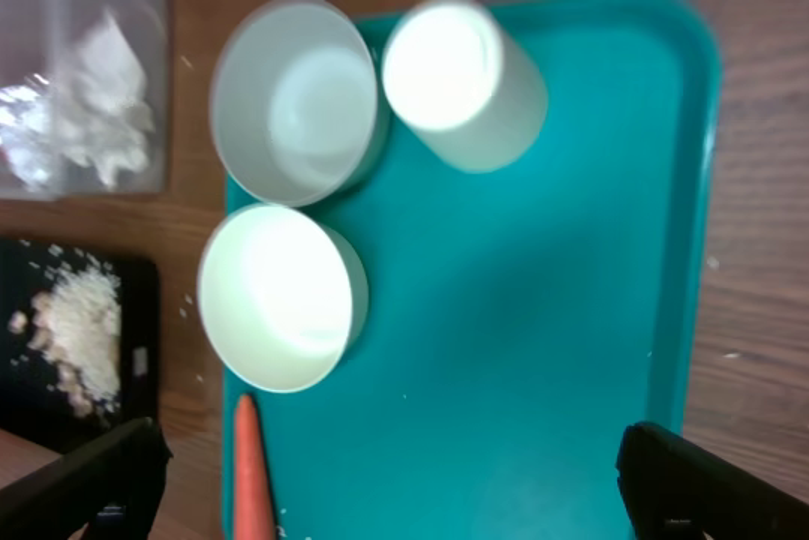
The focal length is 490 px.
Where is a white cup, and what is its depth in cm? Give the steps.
Position in the image: (463, 84)
Edges: (415, 131), (511, 41)
Apparent size = √((511 − 415)² + (131 − 41)²) = 132 px
True size ≈ 5.6 cm
Distance = focal length × true size / apparent size = 490 × 5.6 / 132 = 20.8 cm
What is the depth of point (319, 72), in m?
0.33
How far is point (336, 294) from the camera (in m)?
0.33
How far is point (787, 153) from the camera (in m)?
0.23
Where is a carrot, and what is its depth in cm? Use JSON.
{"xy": [253, 503], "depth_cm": 36.0}
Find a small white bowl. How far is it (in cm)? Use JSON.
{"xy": [283, 287], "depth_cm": 34.8}
